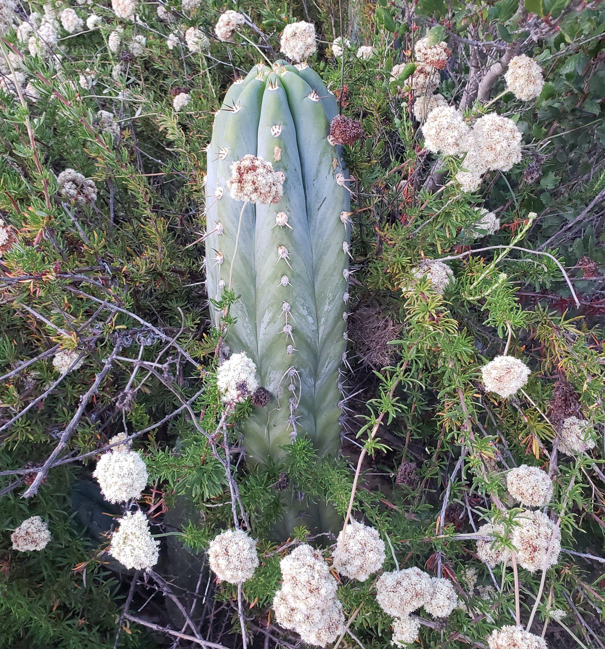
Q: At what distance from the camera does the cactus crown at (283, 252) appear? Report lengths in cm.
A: about 48.7 cm
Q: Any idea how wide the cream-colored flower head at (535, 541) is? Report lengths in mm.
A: about 39 mm
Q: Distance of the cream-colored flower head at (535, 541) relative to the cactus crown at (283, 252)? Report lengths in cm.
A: about 26.6 cm
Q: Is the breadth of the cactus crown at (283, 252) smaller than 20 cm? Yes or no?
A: yes
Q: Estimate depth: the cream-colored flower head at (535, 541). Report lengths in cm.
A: about 40.9 cm
